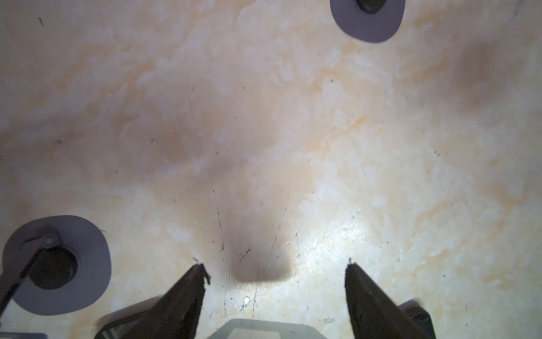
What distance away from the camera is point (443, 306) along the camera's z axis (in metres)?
0.227

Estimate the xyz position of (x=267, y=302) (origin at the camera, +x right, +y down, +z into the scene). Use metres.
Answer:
(-0.008, 0.132, 0.198)

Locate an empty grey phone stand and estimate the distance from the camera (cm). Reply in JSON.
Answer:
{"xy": [58, 264], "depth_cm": 16.5}

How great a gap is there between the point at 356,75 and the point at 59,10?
276 millimetres

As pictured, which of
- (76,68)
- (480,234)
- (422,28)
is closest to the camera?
(76,68)

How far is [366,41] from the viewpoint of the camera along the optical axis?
0.201m

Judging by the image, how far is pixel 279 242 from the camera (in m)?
0.197

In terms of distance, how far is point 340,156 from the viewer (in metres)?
0.203

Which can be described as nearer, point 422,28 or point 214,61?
point 214,61

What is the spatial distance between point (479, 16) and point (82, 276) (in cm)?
48.5

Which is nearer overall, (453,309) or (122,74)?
(122,74)

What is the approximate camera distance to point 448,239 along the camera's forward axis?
0.735 ft

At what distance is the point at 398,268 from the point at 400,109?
167 millimetres

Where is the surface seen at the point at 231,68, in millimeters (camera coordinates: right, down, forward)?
(-42, -89, 184)

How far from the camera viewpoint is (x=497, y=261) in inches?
9.24

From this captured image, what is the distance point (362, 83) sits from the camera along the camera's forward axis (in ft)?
0.664

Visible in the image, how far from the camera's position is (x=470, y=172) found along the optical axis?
0.224 meters

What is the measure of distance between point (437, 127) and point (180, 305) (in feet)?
0.916
